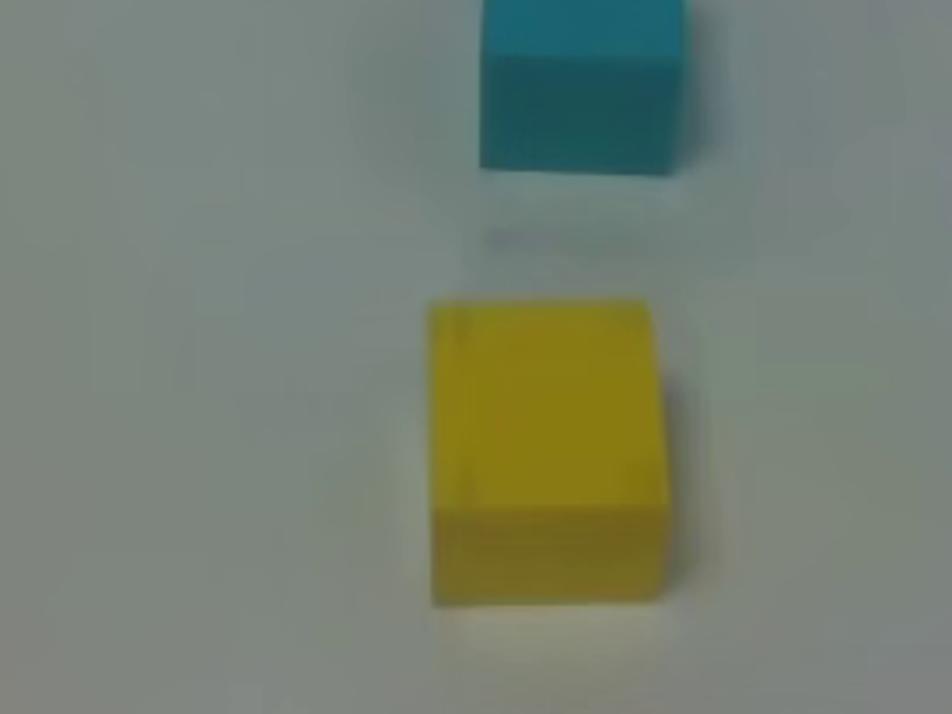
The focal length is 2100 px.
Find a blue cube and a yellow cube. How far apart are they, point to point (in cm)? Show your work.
Blue cube: at (579, 36), depth: about 40.8 cm
Yellow cube: at (551, 449), depth: about 35.8 cm
Difference across the image: about 7.3 cm
Depth difference = 40.8 - 35.8 = 5.0 cm
Total distance = sqrt(difference across the image^2 + depth difference^2) = sqrt(7.3^2 + 5.0^2) = 8.8 cm
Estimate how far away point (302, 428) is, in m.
0.399
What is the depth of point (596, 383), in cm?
36.4
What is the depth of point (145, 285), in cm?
42.1
